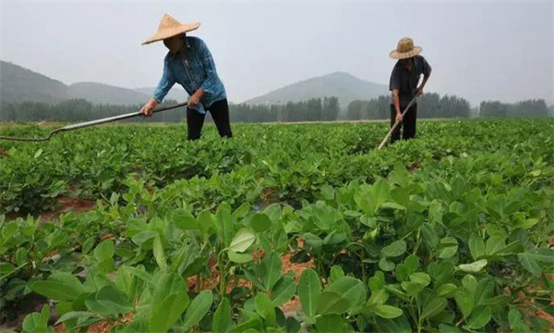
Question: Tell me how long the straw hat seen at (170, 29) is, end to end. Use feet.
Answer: 1.4

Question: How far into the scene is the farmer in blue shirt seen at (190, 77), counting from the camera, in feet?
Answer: 12.4

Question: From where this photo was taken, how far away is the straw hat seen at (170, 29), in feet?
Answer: 11.8

